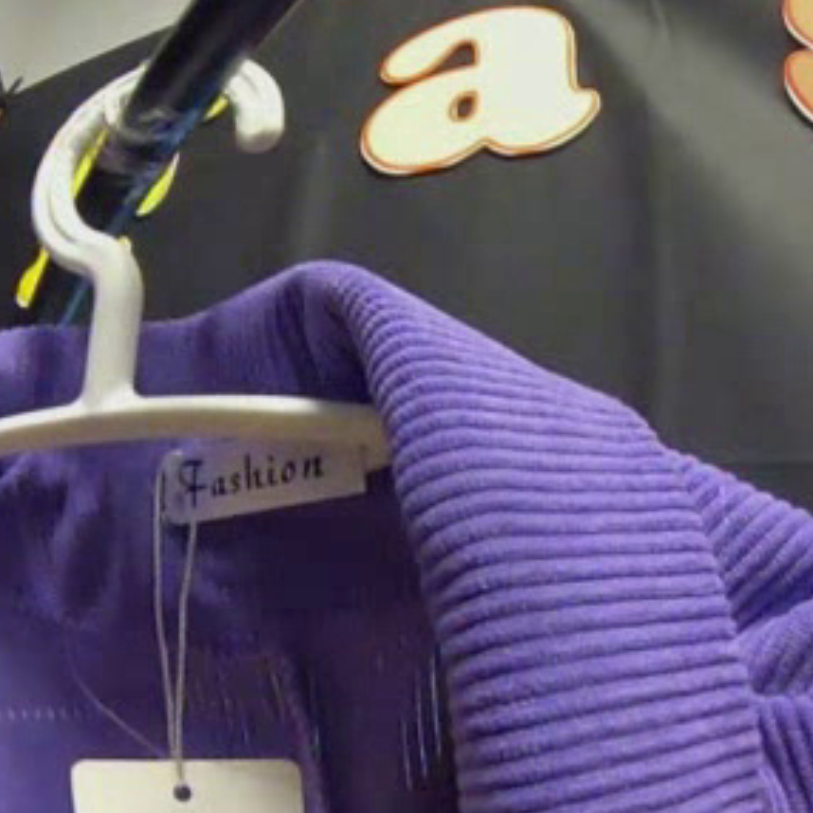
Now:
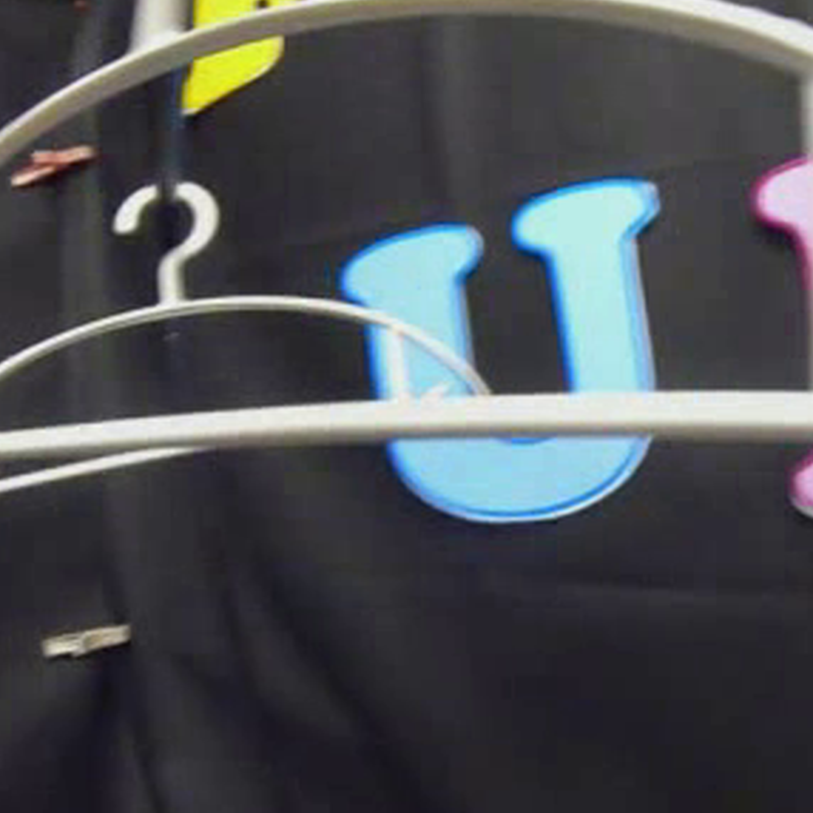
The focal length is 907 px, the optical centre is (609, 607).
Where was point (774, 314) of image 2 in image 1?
hidden
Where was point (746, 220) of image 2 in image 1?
hidden
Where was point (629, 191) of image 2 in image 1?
hidden
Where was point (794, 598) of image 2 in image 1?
out of view
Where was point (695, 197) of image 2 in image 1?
hidden
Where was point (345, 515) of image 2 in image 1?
hidden
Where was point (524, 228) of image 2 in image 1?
hidden
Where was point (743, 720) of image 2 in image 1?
out of view
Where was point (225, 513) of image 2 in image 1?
out of view
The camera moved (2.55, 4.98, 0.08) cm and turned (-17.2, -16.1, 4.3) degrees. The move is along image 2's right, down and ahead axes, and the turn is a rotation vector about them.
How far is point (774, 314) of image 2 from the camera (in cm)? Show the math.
Match in image 1: hidden, so can't triangulate
Depth by eye ≈ 58.9 cm
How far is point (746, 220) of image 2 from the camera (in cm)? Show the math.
Match in image 1: hidden, so can't triangulate
Depth by eye ≈ 57.8 cm
